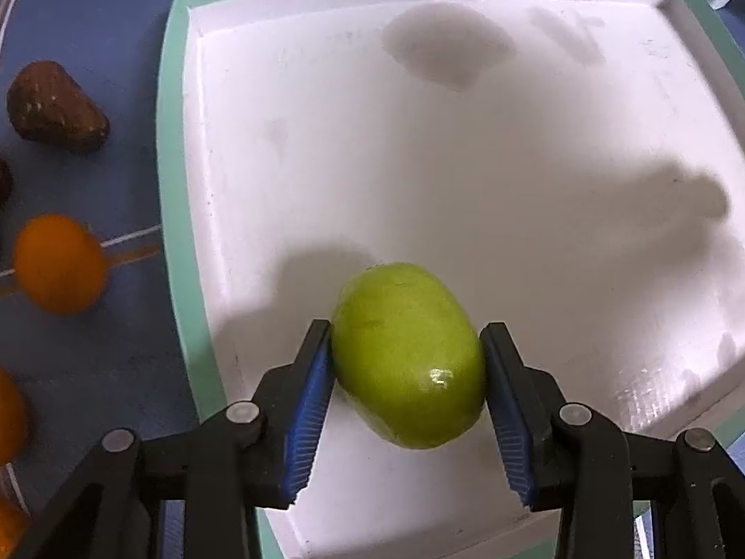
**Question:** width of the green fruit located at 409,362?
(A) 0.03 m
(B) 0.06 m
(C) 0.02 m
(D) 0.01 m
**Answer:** A

